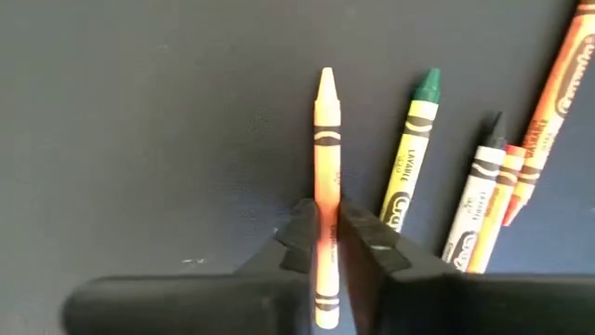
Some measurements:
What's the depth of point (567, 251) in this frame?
12.2 cm
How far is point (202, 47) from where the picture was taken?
9.1 cm
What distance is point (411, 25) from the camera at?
9.8 cm
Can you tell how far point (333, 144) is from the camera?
9.6 cm
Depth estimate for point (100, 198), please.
9.6 cm
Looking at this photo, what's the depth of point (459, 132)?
10.7 cm
